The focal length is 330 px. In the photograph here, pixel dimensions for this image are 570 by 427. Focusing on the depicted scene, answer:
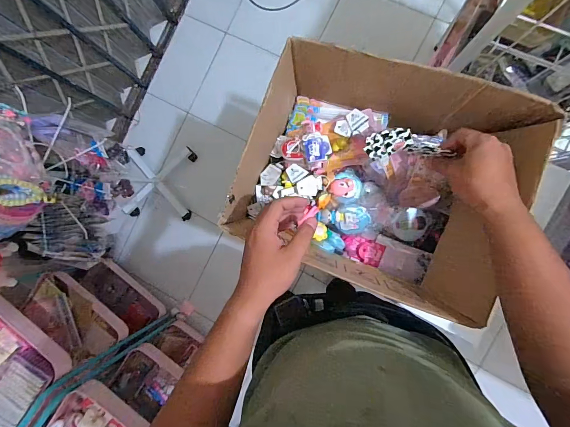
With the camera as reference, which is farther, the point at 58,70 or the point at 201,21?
the point at 201,21

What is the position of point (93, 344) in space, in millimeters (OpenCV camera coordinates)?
(-648, 444, 1085)

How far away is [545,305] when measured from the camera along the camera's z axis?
15.30 inches

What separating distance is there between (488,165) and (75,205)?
0.84 m

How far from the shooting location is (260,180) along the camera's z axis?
0.63 metres

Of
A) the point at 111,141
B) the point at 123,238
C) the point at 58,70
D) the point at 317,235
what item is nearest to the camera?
the point at 317,235

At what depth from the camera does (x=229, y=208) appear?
519 mm

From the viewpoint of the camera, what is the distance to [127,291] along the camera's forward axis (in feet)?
4.40

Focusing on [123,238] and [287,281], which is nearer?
[287,281]

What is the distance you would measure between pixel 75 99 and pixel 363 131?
3.753 feet

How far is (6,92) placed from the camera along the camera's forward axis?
3.156 ft

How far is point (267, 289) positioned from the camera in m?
0.41

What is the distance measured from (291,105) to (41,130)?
0.60 m

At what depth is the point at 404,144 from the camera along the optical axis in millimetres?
551

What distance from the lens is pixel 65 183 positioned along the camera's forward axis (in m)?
0.73

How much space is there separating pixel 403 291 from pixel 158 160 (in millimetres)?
1285

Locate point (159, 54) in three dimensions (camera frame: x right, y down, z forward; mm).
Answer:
(-582, -732, 1493)

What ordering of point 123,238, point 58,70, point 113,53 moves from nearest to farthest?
point 58,70
point 113,53
point 123,238

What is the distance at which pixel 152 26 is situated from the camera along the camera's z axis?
1406 millimetres

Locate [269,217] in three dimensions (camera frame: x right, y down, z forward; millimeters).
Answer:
(-21, 5, 434)

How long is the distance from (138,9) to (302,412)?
153.3 cm

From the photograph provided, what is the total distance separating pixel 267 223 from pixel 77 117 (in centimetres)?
119.3
